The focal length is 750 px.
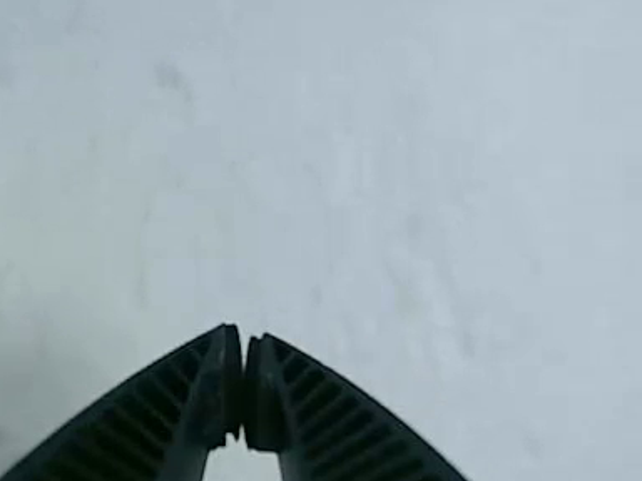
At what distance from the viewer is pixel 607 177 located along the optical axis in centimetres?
24.4

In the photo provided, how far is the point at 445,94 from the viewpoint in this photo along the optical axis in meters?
0.25

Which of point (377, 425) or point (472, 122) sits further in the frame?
point (472, 122)

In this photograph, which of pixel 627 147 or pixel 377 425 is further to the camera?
pixel 627 147

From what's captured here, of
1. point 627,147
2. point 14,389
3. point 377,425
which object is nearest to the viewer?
point 377,425

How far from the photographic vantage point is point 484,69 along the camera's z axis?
0.26 m

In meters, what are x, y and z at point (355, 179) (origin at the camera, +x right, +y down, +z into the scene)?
(0.011, -0.019, 0.241)

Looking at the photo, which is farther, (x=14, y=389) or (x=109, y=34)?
(x=109, y=34)

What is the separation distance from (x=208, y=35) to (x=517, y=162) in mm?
112

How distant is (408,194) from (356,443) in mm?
143

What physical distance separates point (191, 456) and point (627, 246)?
6.79 inches

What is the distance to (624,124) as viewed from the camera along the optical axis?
25.2 cm

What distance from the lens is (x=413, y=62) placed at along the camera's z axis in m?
0.26

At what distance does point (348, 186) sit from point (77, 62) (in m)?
0.10

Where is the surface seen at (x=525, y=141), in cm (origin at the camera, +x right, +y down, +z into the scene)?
(6.6, -3.2, 24.8)

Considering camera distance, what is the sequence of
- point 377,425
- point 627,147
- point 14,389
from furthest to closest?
point 627,147, point 14,389, point 377,425

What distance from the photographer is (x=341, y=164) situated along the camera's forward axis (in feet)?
0.80

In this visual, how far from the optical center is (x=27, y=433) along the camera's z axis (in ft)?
0.68

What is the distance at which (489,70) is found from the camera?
0.846ft

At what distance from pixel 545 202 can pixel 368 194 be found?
0.182ft

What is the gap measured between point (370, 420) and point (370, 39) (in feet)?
0.59

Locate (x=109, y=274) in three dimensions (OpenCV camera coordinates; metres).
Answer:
(-0.064, 0.010, 0.225)

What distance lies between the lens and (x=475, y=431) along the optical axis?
212 millimetres
